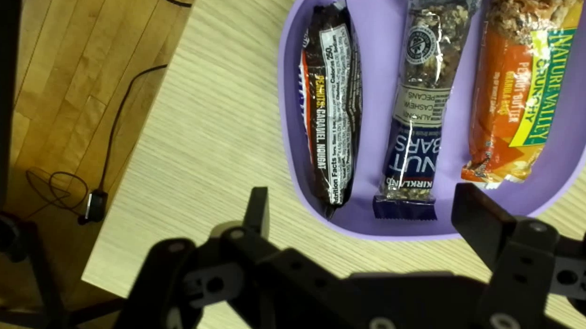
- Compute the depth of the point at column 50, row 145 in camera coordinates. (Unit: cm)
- ~110.3cm
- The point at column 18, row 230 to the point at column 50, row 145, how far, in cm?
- ~33.9cm
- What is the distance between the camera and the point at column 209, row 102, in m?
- ~0.238m
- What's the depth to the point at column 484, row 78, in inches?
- ~7.8in
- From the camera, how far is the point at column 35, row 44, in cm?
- ~96.6cm
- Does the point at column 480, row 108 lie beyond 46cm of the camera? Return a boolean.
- false
